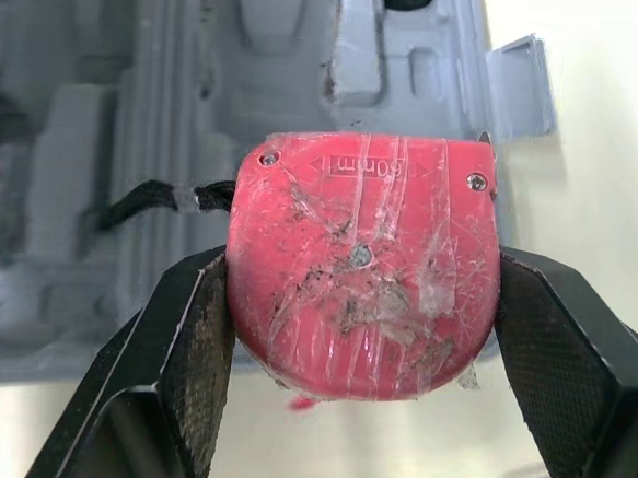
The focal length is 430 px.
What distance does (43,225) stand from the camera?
0.494ft

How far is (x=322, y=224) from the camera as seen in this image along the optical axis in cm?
8.7

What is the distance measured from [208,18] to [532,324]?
161mm

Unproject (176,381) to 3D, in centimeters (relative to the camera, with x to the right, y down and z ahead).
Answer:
(-2.0, 2.0, 6.2)

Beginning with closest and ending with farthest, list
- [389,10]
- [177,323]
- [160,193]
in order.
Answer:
[177,323] → [160,193] → [389,10]

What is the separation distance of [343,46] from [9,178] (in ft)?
0.441

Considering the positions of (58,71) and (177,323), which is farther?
(58,71)

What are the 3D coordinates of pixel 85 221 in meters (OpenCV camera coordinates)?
(-0.082, -0.006, 0.150)

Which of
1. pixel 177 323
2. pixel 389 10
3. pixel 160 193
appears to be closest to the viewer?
pixel 177 323

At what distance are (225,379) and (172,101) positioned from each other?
11.1cm

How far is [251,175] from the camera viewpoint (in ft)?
0.306

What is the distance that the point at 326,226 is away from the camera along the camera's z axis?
87 millimetres

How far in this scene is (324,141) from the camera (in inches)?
3.67

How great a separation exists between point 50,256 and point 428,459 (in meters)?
0.155

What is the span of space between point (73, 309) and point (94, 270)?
0.015m

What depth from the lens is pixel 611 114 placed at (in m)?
0.190

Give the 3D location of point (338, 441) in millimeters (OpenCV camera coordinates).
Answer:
(7, 74, 158)

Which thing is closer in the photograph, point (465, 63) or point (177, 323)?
point (177, 323)

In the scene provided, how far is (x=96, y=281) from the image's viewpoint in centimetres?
15.0

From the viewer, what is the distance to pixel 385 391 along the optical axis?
8.1 cm

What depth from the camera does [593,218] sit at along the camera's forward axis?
0.181 meters

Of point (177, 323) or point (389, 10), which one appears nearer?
point (177, 323)
